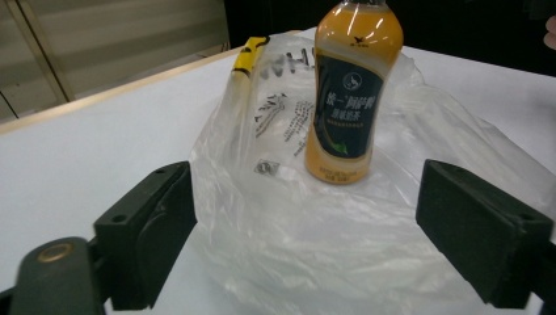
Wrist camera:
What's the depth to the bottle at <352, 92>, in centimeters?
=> approx. 19.7 centimeters
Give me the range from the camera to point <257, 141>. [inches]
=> approx. 11.5 inches
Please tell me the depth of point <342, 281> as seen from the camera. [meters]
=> approx. 0.181 meters
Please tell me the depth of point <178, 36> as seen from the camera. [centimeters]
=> approx. 159.4 centimeters
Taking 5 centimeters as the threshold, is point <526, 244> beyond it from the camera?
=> yes
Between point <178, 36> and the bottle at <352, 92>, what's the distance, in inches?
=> approx. 64.9 inches
